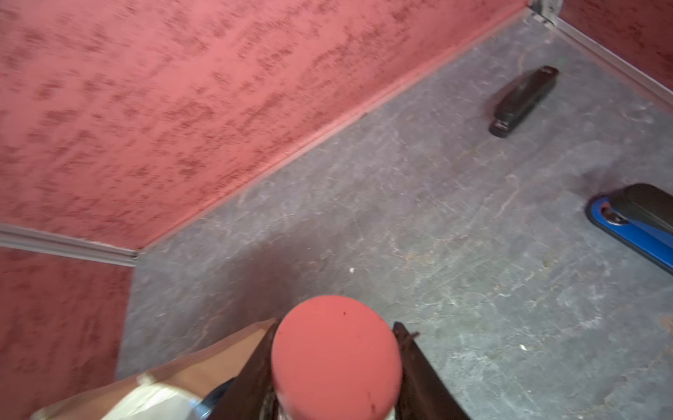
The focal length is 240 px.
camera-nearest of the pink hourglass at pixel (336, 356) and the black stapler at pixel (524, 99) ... the pink hourglass
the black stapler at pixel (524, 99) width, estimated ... 1.7 in
